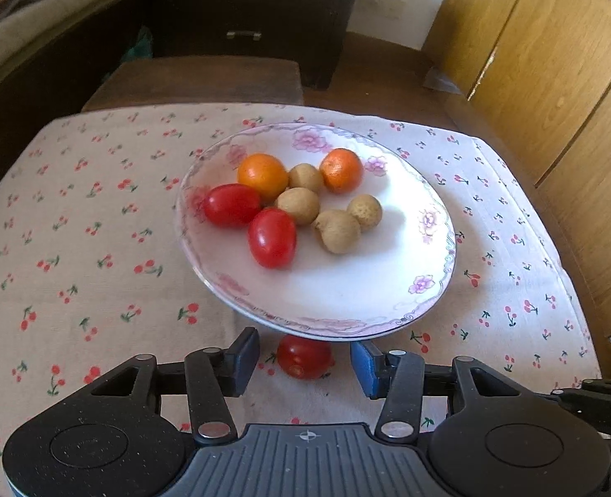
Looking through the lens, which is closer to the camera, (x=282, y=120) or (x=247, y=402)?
(x=247, y=402)

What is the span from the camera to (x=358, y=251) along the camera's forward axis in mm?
209

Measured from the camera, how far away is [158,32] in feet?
2.045

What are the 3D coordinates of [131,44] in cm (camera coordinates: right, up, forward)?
(-42.3, 50.7, 54.7)

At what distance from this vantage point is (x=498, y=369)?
0.585 ft

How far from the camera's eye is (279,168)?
206mm

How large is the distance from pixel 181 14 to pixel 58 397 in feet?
2.869

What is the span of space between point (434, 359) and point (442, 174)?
0.662 ft

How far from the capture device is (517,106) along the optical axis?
65.1cm

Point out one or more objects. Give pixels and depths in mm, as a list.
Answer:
- white cloth [81,243]: 177 mm
- flowered plate [391,285]: 193 mm

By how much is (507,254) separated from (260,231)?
22.6 centimetres

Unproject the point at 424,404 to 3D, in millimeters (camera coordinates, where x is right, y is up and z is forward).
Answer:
(72, -92, 160)

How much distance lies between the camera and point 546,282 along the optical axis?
0.232m

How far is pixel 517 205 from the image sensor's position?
29.1 centimetres

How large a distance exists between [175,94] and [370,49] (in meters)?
1.083

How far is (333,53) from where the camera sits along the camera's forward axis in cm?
77.6

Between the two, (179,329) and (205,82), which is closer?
(179,329)

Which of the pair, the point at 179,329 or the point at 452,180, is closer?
the point at 179,329
